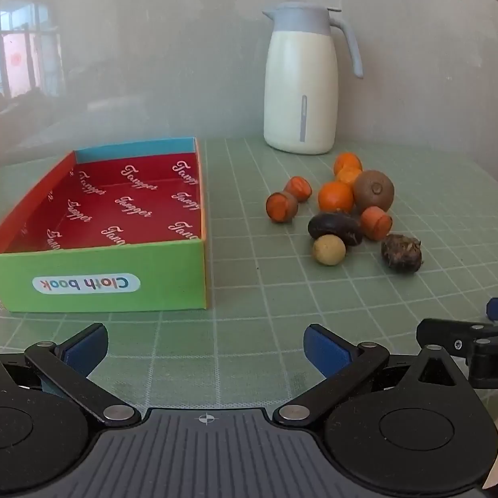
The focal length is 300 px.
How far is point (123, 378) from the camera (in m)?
0.161
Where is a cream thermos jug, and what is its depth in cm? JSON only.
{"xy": [301, 74], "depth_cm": 38.6}
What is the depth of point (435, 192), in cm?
35.1
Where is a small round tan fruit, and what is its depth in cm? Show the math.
Location: (330, 251)
Endpoints: (329, 234), (329, 265)
Size in pixels = 265 - 234 = 31 px
Physical size ≈ 2.5 cm
Distance from the camera = focal length * physical size / size in pixels = 300 * 2.5 / 31 = 24.2 cm
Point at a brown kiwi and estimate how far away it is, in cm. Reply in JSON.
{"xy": [372, 187], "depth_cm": 26.1}
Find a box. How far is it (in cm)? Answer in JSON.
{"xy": [110, 233], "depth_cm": 28.7}
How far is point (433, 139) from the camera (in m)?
0.532
